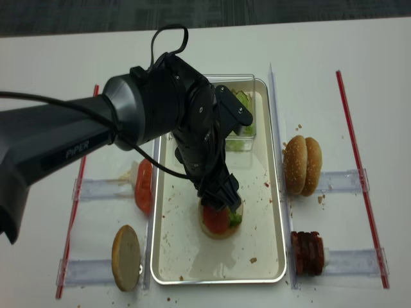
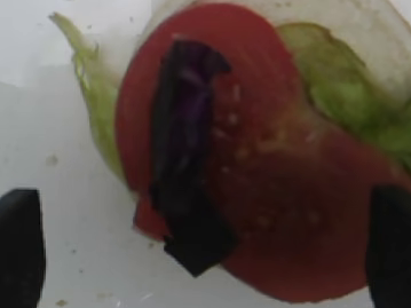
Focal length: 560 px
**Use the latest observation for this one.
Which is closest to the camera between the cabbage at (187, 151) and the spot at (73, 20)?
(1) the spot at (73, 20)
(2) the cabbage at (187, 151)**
(2)

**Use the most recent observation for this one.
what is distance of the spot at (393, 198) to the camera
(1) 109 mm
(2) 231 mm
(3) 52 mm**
(1)

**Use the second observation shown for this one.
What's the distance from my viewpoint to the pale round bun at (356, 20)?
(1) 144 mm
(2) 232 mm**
(1)

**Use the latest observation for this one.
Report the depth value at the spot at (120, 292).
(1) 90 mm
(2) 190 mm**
(2)

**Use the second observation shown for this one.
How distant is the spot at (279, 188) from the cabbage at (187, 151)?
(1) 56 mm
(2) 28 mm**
(2)

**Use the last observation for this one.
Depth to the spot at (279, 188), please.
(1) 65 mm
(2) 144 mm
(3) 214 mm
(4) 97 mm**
(2)

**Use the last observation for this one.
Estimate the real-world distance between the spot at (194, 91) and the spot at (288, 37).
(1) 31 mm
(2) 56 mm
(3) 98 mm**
(1)

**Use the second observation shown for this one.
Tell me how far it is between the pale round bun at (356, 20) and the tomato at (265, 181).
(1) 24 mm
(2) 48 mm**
(2)

